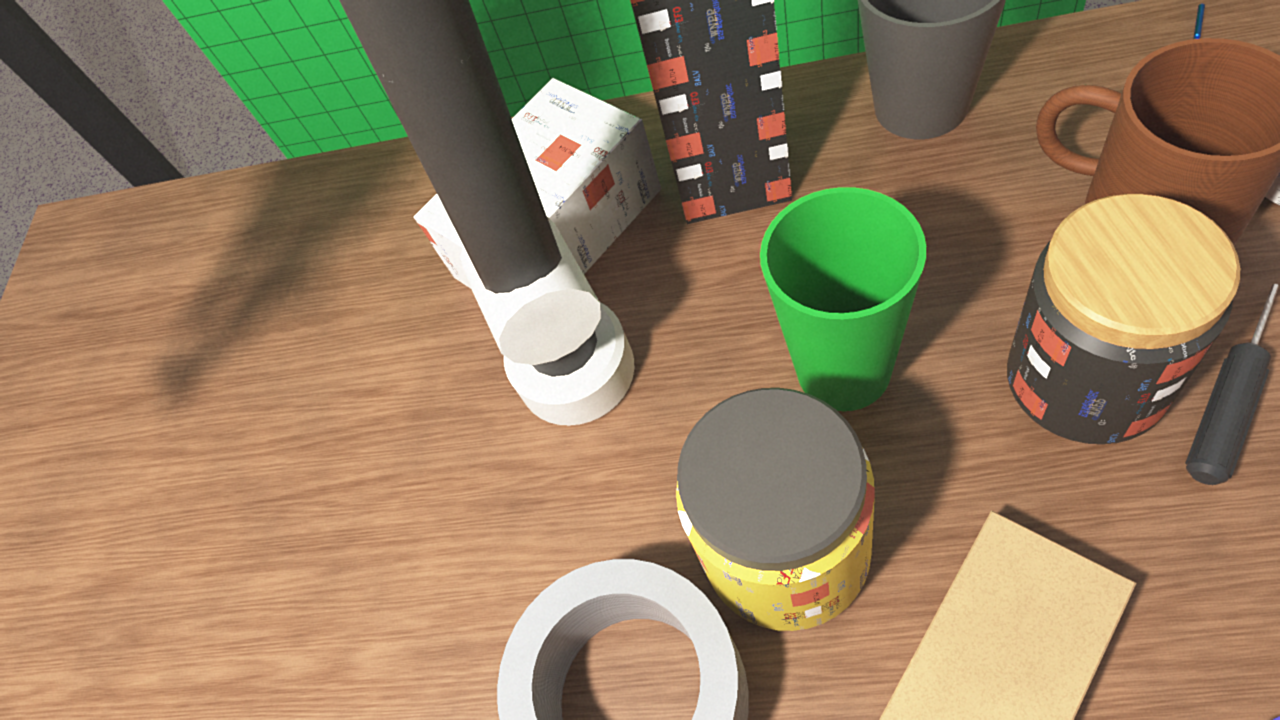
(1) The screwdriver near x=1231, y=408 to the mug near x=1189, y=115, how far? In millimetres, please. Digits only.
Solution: 170
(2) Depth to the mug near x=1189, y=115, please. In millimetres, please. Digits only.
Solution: 486
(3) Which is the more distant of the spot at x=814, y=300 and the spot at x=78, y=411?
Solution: spot at x=78, y=411
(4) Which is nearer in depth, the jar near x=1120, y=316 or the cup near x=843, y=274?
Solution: jar
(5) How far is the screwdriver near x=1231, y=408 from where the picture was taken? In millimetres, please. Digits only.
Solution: 423
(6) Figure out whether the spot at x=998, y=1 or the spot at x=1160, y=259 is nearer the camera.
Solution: spot at x=1160, y=259
